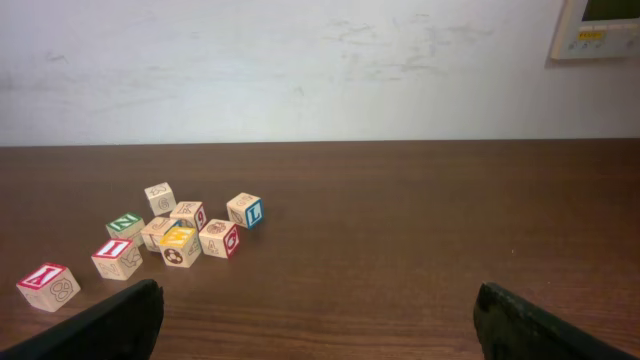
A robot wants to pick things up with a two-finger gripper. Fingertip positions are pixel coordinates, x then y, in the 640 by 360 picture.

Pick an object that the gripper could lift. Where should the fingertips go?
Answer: [[86, 268], [150, 268]]

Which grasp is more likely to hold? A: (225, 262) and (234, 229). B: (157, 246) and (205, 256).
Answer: A

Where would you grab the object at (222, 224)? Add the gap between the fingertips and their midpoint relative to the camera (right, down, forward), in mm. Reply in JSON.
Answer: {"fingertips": [[206, 264], [242, 229]], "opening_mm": 63, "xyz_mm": [-104, 76, 369]}

